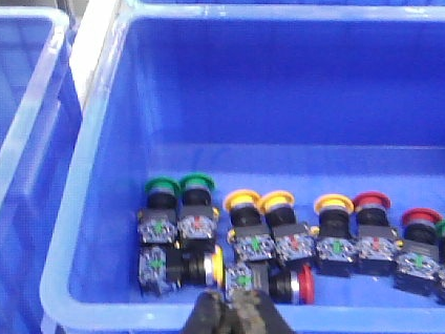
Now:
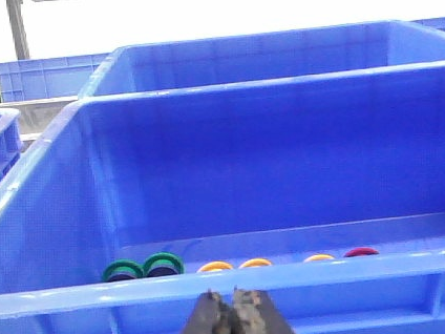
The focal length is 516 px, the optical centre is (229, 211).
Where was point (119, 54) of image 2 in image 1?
out of view
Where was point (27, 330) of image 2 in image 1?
[123, 327]
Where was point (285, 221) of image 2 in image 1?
[309, 139]
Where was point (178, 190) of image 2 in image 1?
[215, 104]
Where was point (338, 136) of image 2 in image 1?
[376, 72]
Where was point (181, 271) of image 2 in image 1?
[212, 190]
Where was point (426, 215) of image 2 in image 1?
[439, 148]
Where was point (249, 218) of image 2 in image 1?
[276, 134]
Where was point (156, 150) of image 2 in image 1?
[199, 68]
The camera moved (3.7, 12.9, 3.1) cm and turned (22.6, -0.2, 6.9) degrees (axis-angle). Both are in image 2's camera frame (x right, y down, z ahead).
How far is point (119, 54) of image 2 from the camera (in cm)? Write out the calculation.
In image 1: out of view, so can't triangulate
Depth by eye ≈ 70.6 cm
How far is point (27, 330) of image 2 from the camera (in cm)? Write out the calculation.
In image 1: (123, 327)
Lens distortion: small
Corrected for the turn = (123, 327) rotated by (-22.6, 0.2, -6.9) degrees = (135, 591)
Disparity in y = 591 − 330 = 261 px
Pixels from centre = 591 − 211 = 380 px
Depth = (focal length × move down − pixels from centre × move ahead) / disparity = (516 × 12.9 − 380 × 3.1) / 261 = (6656.4 − 1178) / 261 = 5478.4 / 261 = 21.0 cm
